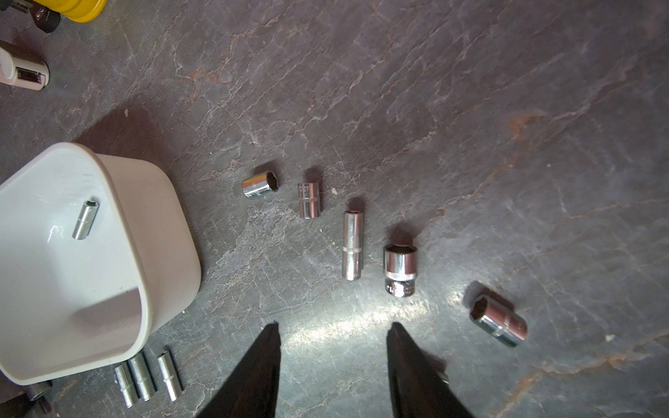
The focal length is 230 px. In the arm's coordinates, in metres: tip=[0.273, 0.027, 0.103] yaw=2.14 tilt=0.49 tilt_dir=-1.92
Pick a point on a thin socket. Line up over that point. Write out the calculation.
Thin socket: pixel (351, 248)
Where the gripper would land: (368, 264)
Gap right in the image: about -0.011 m
Gap up in the image: about 0.014 m
Image right, in the arm's axes = (cos(yaw), sin(yaw)) = (cos(2.14), sin(2.14)) = (-0.539, 0.842)
Image up, in the arm's axes = (-sin(yaw), cos(yaw)) = (-0.842, -0.539)
Move = gap right * image right + gap up * image up = -0.011 * (-0.539, 0.842) + 0.014 * (-0.842, -0.539) = (-0.006, -0.017) m
Target = tip + move = (0.273, 0.027) + (-0.006, -0.017) = (0.267, 0.010) m
Length of the move = sqrt((-0.006)^2 + (-0.017)^2) = 0.018 m
Already lined up (within 0.02 m)? 0.018 < 0.02, so yes
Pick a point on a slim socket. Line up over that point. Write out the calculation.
Slim socket: pixel (168, 372)
Where the gripper would land: (368, 264)
Gap right in the image: about -0.210 m
Gap up in the image: about -0.129 m
Image right, in the arm's axes = (cos(yaw), sin(yaw)) = (cos(2.14), sin(2.14)) = (-0.539, 0.842)
Image up, in the arm's axes = (-sin(yaw), cos(yaw)) = (-0.842, -0.539)
Move = gap right * image right + gap up * image up = -0.210 * (-0.539, 0.842) + (-0.129) * (-0.842, -0.539) = (0.222, -0.107) m
Target = tip + move = (0.273, 0.027) + (0.222, -0.107) = (0.495, -0.080) m
Length of the move = sqrt(0.222^2 + (-0.107)^2) = 0.246 m
Already lined up (within 0.02 m)? 0.246 >= 0.02, so no
